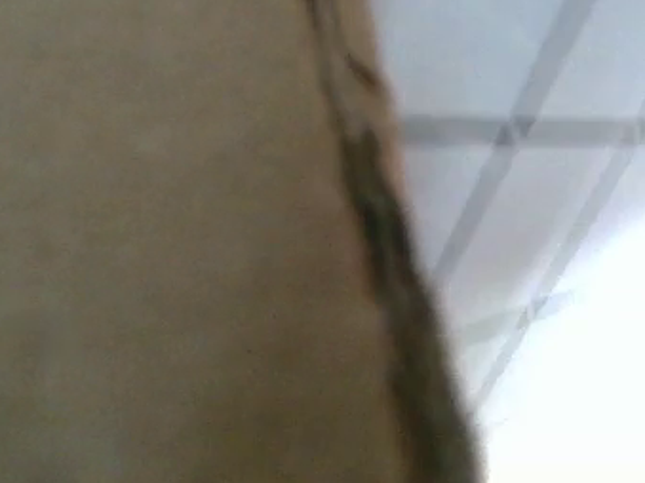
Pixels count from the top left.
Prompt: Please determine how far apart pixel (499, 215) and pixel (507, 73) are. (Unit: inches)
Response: ~2.9 in

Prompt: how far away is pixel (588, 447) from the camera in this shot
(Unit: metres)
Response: ~0.452 m

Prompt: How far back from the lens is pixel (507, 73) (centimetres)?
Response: ~22.9 cm

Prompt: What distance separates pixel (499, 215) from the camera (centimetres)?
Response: ~28.8 cm

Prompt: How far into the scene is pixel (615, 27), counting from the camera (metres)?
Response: ~0.259 m

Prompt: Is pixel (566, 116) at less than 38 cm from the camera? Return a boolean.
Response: true

